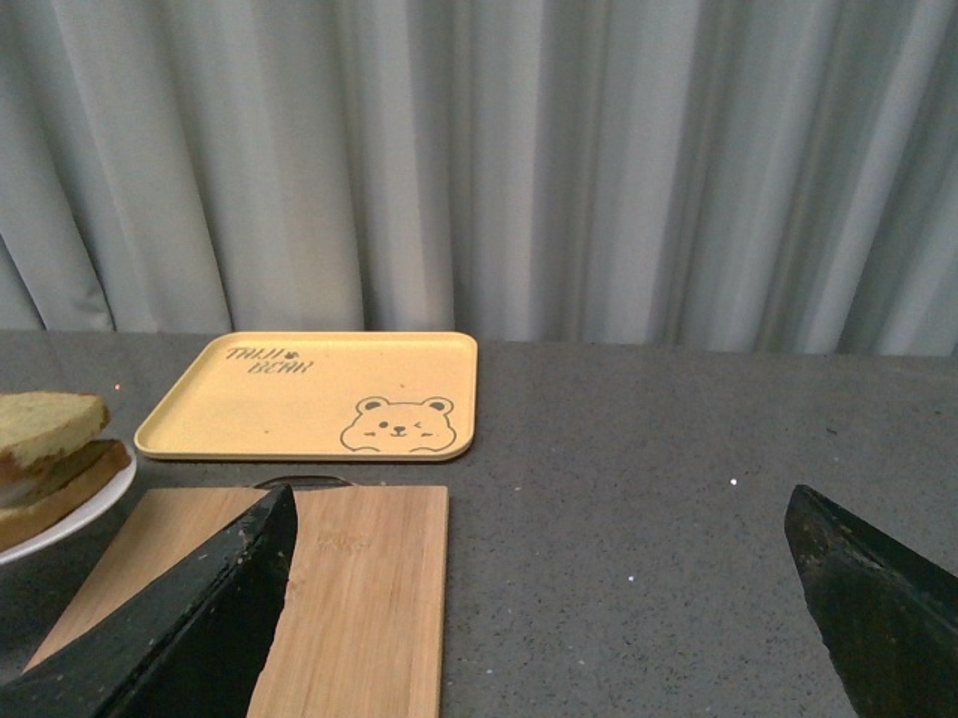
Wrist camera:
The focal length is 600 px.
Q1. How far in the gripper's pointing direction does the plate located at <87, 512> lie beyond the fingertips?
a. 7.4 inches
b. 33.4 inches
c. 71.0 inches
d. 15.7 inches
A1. a. 7.4 inches

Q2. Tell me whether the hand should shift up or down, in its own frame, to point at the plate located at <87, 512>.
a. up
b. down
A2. b. down

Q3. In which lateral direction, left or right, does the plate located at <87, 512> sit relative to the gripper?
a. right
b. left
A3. b. left

